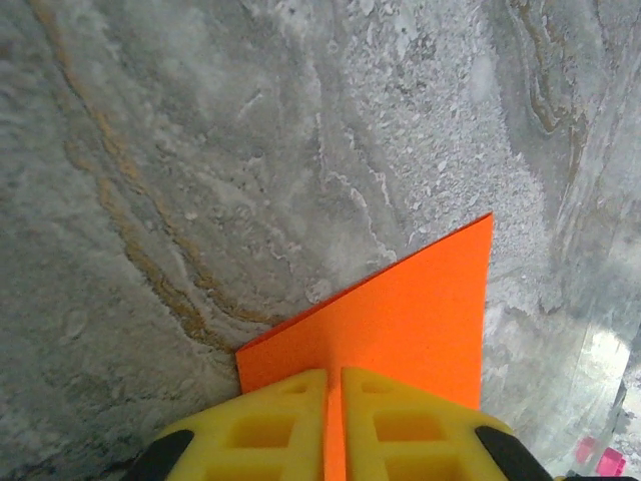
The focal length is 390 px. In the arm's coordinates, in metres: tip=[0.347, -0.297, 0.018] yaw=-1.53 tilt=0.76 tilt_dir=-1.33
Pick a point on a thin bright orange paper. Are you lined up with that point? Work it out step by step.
Thin bright orange paper: pixel (408, 325)
Where the gripper would land if lowered vertically: (324, 384)
Gap right in the picture ≈ 0.031 m
Gap up in the picture ≈ 0.004 m
Picture right, in the arm's axes = (cos(yaw), sin(yaw)) = (cos(-1.53), sin(-1.53)) = (0.041, -0.999)
Picture up, in the arm's axes = (-sin(yaw), cos(yaw)) = (0.999, 0.041)
Move = gap right × picture right + gap up × picture up = 0.031 × (0.041, -0.999) + 0.004 × (0.999, 0.041) = (0.005, -0.031) m
Goal = tip + move = (0.347, -0.297) + (0.005, -0.031) = (0.352, -0.328) m
Distance to move = √(0.005² + (-0.031)²) = 0.031 m
Lined up (within 0.02 m)? 0.031 ≥ 0.02, so no
